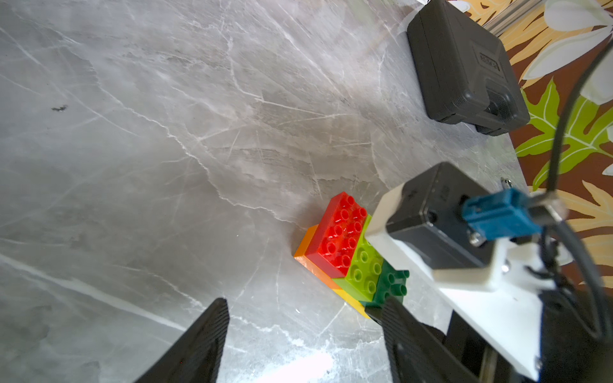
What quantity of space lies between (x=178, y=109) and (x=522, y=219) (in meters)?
0.223

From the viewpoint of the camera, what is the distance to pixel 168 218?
161 mm

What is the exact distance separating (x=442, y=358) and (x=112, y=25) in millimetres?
286

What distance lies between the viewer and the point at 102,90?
16.1 cm

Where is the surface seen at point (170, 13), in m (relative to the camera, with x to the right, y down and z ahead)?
(-0.126, -0.154, 0.201)

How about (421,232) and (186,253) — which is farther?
(186,253)

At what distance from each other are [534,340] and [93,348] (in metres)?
0.237

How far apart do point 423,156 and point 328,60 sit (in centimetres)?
19.4

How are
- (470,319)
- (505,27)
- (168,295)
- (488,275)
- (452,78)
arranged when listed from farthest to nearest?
(505,27), (452,78), (168,295), (470,319), (488,275)

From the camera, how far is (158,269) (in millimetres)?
151

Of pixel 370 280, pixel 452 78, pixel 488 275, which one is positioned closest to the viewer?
pixel 488 275

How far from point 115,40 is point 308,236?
22.0 cm

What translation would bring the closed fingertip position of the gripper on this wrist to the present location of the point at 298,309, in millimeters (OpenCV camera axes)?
(-5, 48, 93)

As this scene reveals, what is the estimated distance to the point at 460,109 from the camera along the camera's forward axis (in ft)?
1.094

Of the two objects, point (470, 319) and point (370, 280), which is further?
point (370, 280)

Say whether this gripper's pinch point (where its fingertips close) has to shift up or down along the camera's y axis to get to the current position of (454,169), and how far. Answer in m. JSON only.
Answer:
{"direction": "up", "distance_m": 0.058}

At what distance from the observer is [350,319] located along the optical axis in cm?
20.8

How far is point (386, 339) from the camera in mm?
93

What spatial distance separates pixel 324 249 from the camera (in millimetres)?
168

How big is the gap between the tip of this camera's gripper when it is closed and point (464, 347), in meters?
0.091

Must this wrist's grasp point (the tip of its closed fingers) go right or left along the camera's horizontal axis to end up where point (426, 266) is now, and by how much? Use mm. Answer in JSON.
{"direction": "right", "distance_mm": 55}

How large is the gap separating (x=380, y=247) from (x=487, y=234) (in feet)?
0.140

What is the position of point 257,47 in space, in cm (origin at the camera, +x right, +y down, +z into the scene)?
(-5.3, -14.7, 23.8)

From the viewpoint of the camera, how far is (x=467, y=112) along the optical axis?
344mm

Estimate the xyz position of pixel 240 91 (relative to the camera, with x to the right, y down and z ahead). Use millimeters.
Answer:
(-64, -92, 215)

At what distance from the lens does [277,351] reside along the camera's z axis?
0.172 metres
